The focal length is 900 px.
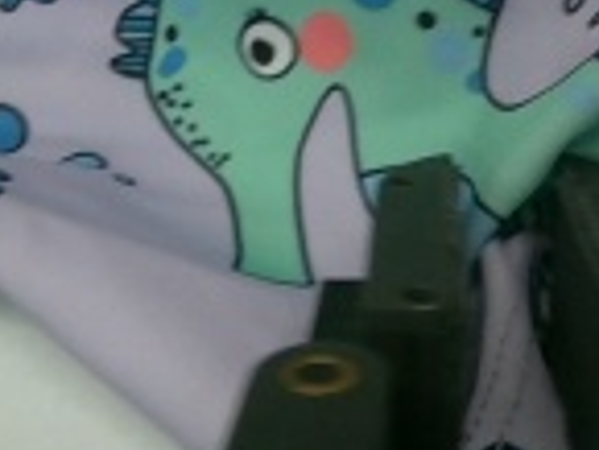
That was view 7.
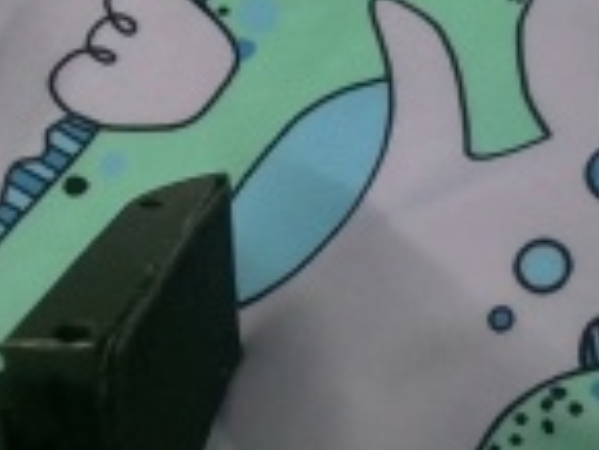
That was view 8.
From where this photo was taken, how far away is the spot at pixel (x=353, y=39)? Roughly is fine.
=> Around 125 millimetres.
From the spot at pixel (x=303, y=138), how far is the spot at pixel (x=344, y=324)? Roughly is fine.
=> Around 32 millimetres.
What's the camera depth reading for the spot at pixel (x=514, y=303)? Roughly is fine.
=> Around 102 millimetres.
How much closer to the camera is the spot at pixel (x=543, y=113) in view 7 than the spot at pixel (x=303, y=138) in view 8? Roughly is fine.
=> 33 millimetres.
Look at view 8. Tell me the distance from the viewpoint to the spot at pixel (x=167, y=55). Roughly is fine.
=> Around 134 millimetres.
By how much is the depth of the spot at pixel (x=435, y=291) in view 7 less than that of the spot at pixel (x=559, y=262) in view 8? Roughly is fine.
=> 29 millimetres.
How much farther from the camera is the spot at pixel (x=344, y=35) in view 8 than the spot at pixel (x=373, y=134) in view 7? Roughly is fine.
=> 26 millimetres.
